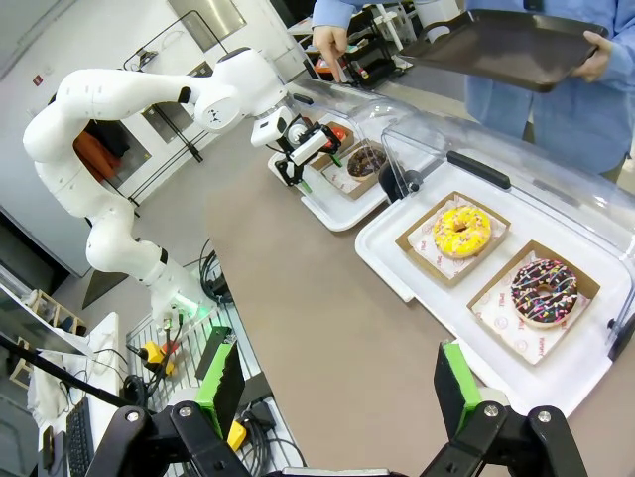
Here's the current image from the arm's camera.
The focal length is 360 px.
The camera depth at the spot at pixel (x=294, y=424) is twenty inches.
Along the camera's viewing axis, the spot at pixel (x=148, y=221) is one hundred thirty-six inches out.
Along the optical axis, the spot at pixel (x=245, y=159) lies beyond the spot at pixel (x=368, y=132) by ninety-nine inches.
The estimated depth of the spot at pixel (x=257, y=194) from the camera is thirty-eight inches.
